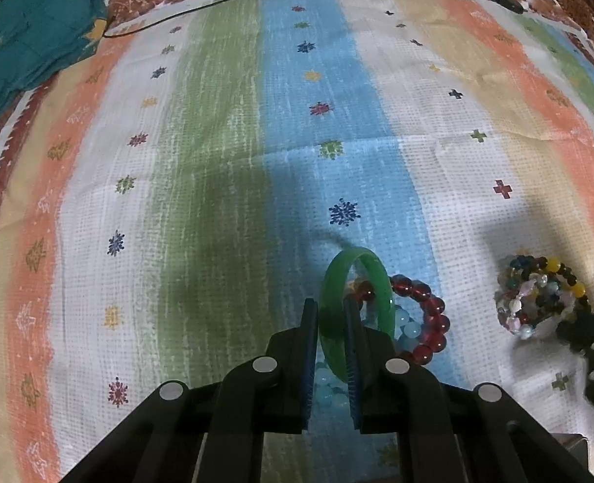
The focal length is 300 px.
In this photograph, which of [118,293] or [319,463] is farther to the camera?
[118,293]

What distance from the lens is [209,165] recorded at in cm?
24.9

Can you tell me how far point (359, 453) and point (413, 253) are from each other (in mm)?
145

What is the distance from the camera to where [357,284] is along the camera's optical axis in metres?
0.202

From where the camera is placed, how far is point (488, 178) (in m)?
0.221

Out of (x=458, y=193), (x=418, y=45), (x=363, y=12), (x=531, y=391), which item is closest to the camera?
(x=531, y=391)

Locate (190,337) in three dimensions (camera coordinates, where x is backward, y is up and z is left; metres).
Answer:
(-0.191, -0.065, 0.074)

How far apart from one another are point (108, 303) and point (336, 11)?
0.464 metres

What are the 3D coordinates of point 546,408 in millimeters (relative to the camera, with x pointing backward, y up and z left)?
(-141, -130, -182)

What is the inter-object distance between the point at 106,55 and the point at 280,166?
42.5 cm

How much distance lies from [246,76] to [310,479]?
1.212ft

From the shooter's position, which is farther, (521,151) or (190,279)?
(521,151)

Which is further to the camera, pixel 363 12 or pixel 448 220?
pixel 363 12

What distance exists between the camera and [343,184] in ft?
0.761

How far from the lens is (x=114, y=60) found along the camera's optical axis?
349 mm

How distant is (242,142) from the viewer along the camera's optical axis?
25.6cm

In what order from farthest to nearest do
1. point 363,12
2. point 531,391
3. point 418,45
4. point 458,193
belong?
point 363,12
point 418,45
point 458,193
point 531,391

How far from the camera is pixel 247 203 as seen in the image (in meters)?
0.232

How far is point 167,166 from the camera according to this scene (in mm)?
251

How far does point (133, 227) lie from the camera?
0.227 metres

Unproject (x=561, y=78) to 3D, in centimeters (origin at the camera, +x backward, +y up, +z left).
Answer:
(-29.2, 27.0, -42.3)

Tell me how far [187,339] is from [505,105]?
389mm

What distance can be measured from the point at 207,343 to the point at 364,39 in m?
0.375
